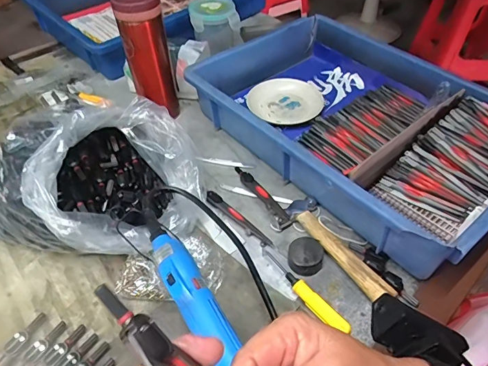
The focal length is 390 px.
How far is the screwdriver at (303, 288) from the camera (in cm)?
40.6
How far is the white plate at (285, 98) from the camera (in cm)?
63.2
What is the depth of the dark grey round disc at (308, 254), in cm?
42.8
